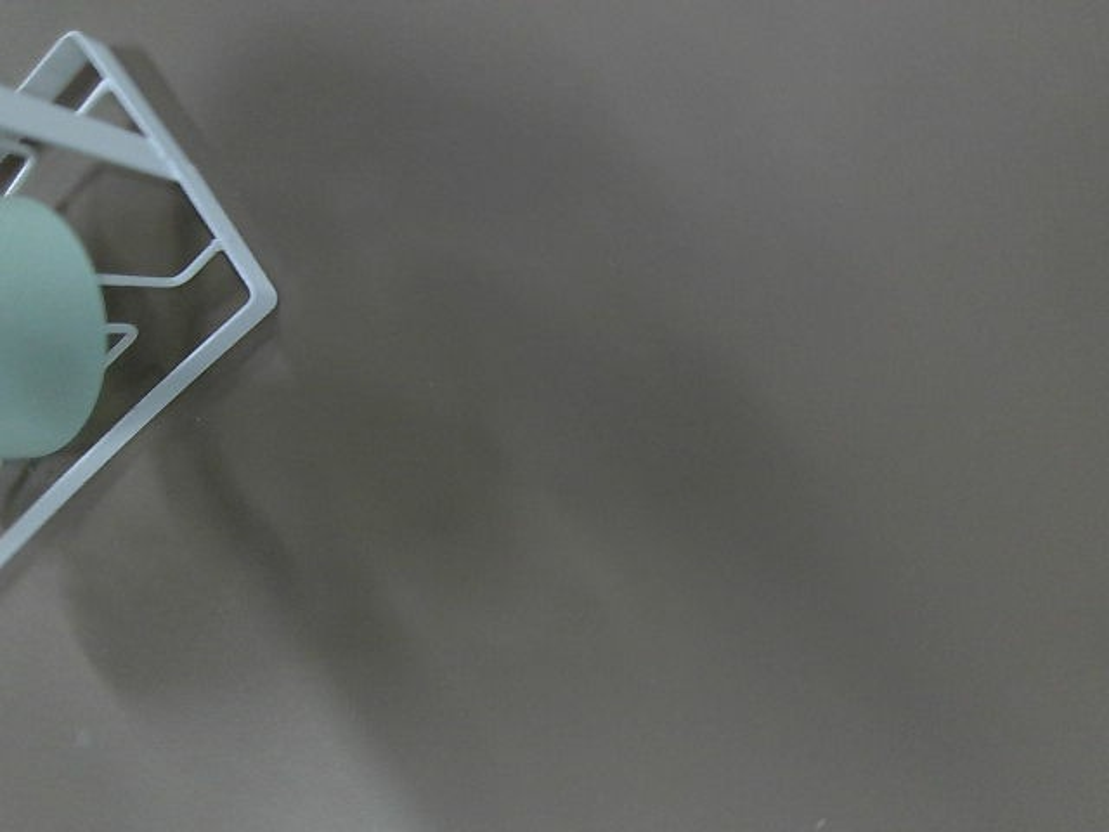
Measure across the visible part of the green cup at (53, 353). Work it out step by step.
Physical size ≈ 6.5 cm
Edges: (53, 214), (53, 451)
Size in the image = 451 - 214 = 237 px
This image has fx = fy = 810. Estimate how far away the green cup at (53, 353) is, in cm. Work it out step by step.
Depth = focal length * physical size / size in the image = 810 * 6.5 / 237 = 22.2 cm
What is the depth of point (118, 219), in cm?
31.7
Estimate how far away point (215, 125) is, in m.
0.303
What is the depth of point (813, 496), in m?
0.258
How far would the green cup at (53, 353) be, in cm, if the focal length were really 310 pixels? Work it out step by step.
Depth = focal length * physical size / size in the image = 310 * 6.5 / 237 = 8.5 cm
